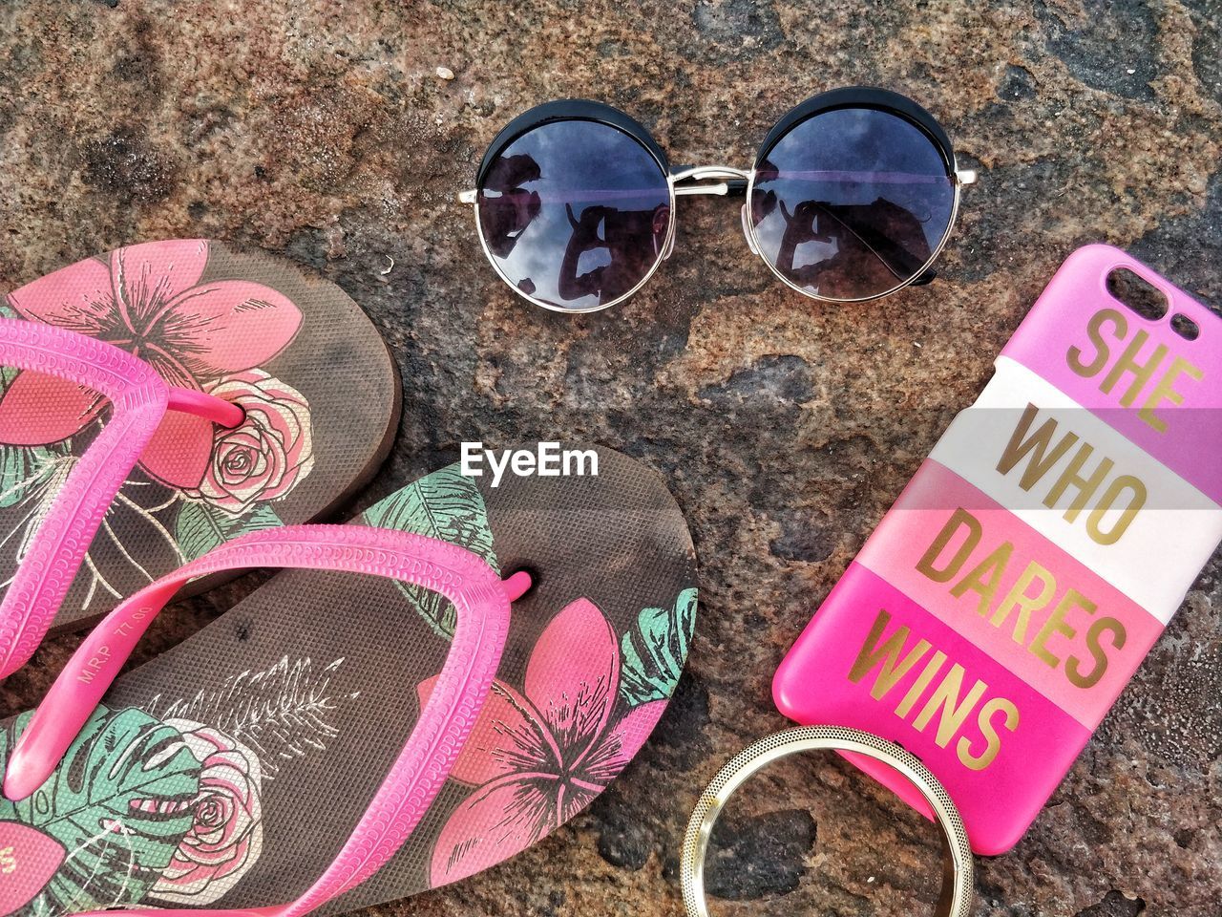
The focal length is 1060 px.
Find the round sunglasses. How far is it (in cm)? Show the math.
Location: (795, 208)
Endpoints: (462, 201), (972, 182)
Apparent span = √((972 − 462)² + (201 − 182)²) = 510 px
Physical span ≈ 14.2 cm
Distance = focal length × physical span ÷ apparent span = 1060 × 14.2 ÷ 510 = 29.5 cm
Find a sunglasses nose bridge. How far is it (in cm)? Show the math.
Location: (709, 180)
Endpoints: (670, 180), (749, 180)
Apparent span = 749 − 670 = 79 px
Physical span ≈ 2.2 cm
Distance = focal length × physical span ÷ apparent span = 1060 × 2.2 ÷ 79 = 29.5 cm
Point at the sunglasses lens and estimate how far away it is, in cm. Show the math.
Location: (851, 202)
Endpoints: (755, 234), (948, 170)
Apparent span = √((948 − 755)² + (234 − 170)²) = 203 px
Physical span ≈ 5.6 cm
Distance = focal length × physical span ÷ apparent span = 1060 × 5.6 ÷ 203 = 29.2 cm
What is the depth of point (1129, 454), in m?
0.286
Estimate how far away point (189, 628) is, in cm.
32.5
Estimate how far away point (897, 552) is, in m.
0.291
